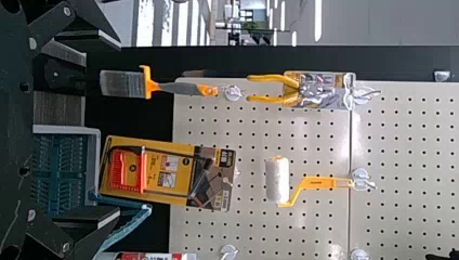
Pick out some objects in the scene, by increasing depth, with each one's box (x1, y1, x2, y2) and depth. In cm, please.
- white paint roller: [265, 156, 289, 204]; 41.3 cm
- yellow handled pliers: [247, 75, 300, 105]; 43.5 cm
- yellow hacksaw package: [100, 135, 236, 211]; 47.0 cm
- metal pegboard hook: [223, 86, 244, 102]; 51.5 cm

